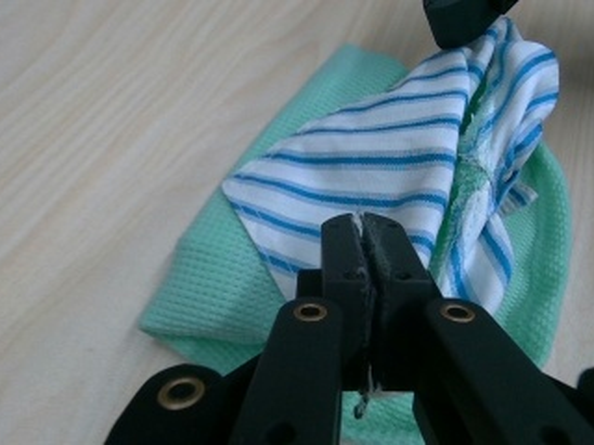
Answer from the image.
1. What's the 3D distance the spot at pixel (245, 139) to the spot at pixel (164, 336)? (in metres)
I'd say 0.095 metres.
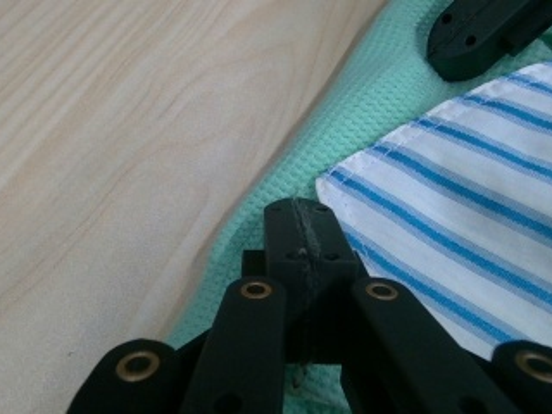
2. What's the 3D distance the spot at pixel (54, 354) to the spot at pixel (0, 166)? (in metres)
I'd say 0.065 metres.
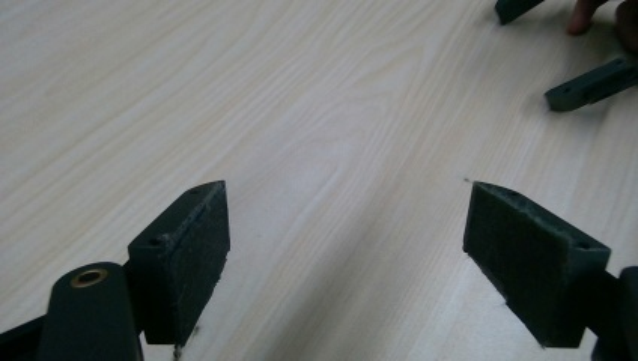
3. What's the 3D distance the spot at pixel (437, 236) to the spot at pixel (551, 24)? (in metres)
I'd say 0.222 metres.
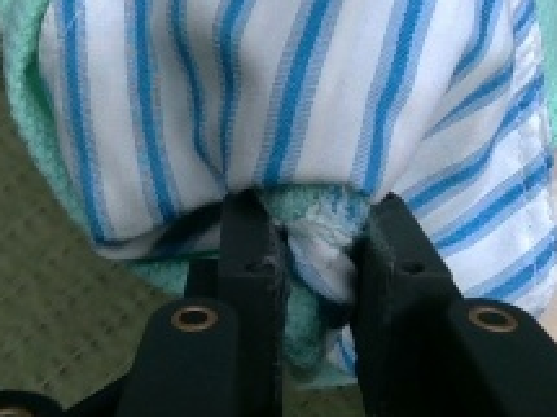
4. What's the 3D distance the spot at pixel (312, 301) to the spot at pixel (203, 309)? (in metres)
I'd say 0.027 metres.
